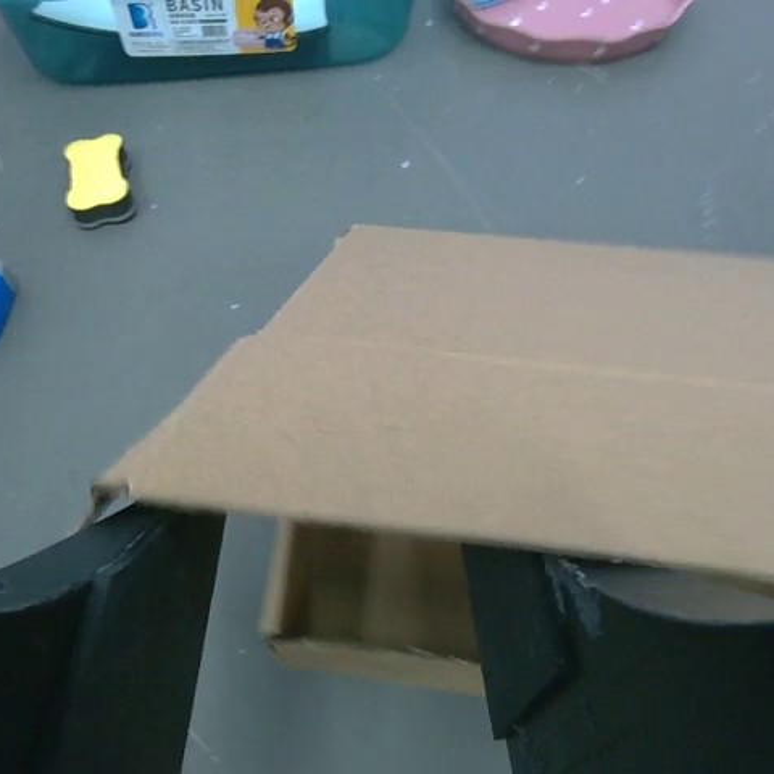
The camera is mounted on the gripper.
- Gripper yanks the yellow sponge sideways, camera view: which way does it go, left or right?
= right
- Drag the yellow sponge horizontally toward the nearest side edge of the frame. Which of its sides is at the back, left or right?
= right
- Does dragging the box at column 624, row 403 rightward take it away from the middle of the image?
= yes
- If something struck the box at column 624, row 403 on its left as seen in the photo, would the box at column 624, row 403 move toward the middle or the edge of the frame?
= the edge
